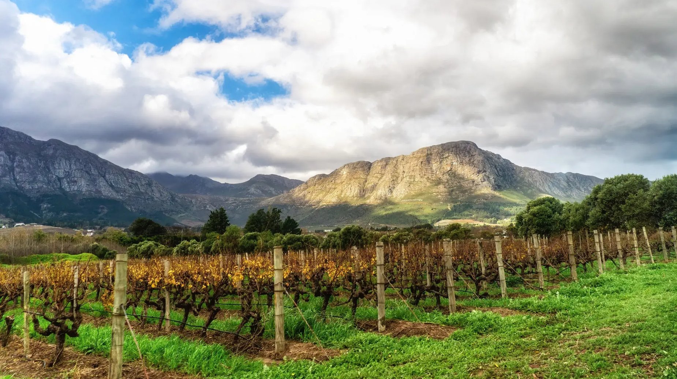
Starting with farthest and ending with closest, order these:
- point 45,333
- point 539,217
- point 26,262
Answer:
point 539,217, point 26,262, point 45,333

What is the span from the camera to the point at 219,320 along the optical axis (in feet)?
35.7

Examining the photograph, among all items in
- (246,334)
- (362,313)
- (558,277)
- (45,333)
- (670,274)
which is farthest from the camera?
(558,277)

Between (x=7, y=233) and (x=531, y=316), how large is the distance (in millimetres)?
93258

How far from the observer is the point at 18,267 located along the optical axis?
2300 centimetres

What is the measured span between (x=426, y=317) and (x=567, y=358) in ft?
13.9

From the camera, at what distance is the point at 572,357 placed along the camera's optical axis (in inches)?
242

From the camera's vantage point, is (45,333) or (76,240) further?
(76,240)

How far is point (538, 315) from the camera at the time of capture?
954 cm

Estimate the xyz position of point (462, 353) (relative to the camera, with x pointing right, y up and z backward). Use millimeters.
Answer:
(2404, -3188, -6852)

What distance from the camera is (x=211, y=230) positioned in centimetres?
6094

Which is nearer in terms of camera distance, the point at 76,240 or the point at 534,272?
the point at 534,272

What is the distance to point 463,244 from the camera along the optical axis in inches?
1104

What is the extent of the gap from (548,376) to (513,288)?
1155cm

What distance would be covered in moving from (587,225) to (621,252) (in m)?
27.7

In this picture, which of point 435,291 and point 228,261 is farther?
point 228,261

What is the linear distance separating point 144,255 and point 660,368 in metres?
47.5

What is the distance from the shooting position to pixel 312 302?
43.1ft

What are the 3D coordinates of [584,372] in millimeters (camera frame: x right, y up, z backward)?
(3833, -2852, -5492)

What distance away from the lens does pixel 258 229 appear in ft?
211

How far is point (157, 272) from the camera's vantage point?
541 inches

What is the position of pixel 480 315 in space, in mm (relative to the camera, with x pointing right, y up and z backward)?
(3740, -3330, -9312)

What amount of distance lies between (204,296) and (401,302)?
6.61 metres
